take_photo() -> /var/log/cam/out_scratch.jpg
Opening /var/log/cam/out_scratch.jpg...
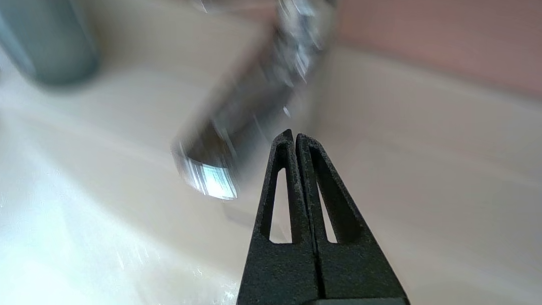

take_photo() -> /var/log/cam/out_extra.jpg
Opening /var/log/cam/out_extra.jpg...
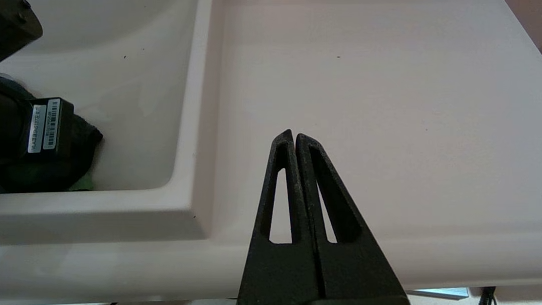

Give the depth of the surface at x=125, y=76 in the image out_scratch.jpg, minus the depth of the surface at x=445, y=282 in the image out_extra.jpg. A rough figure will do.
112 mm.
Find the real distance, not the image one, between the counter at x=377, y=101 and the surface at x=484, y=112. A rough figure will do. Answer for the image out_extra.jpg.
102 mm.
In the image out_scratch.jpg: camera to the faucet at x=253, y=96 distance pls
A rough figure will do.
186 mm.
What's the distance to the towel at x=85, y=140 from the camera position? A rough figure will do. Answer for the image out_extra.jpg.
306 mm.
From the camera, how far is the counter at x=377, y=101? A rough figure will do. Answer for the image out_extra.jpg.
321 mm.
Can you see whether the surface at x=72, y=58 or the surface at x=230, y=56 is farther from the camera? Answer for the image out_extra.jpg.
The surface at x=72, y=58.
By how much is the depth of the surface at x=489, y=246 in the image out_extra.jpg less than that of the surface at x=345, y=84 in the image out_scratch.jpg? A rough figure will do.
55 mm.
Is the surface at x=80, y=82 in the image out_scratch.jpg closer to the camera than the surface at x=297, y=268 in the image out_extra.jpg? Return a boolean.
False
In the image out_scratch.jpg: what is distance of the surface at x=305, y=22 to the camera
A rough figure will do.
193 mm.
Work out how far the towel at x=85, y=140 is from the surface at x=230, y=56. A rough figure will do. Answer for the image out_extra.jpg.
172 mm.
